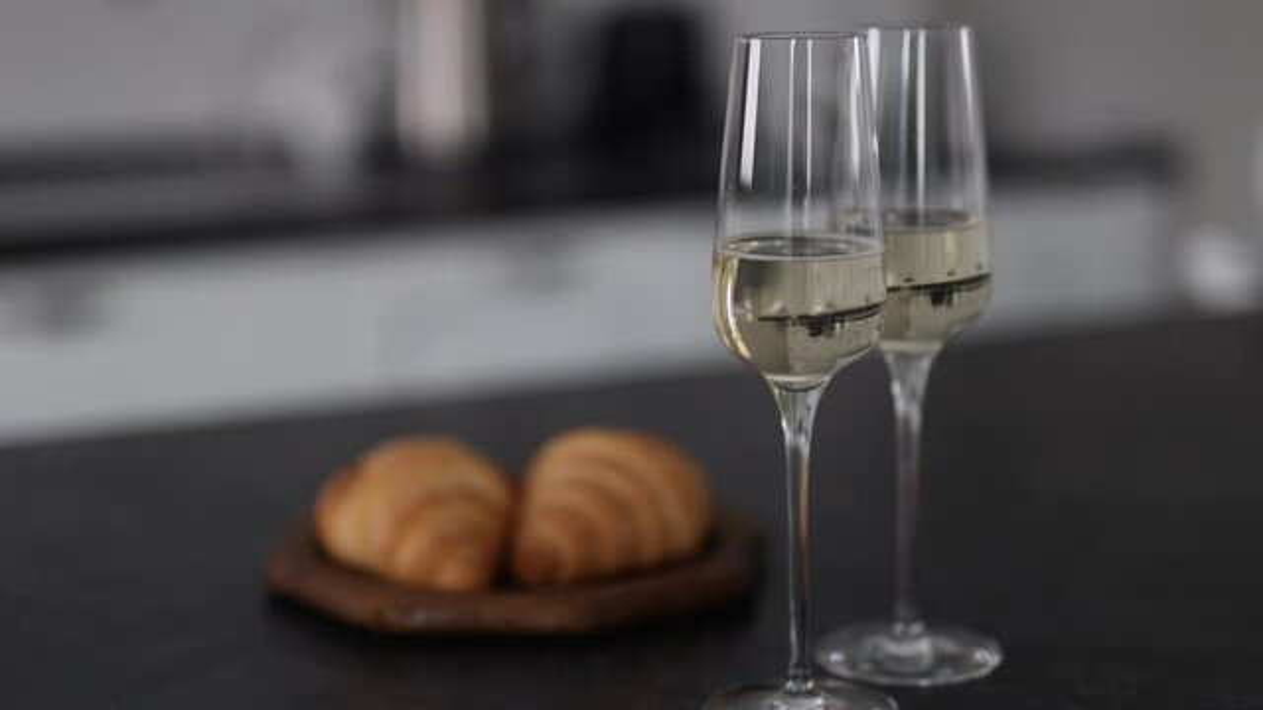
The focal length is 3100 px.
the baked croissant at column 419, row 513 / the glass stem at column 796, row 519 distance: 0.17 m
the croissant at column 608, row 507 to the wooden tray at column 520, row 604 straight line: 0.06 m
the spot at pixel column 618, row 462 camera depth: 1.25 m
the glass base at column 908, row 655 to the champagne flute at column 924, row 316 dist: 0.13 m
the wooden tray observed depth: 1.20 m
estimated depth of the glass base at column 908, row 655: 1.20 m
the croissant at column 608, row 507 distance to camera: 1.24 m
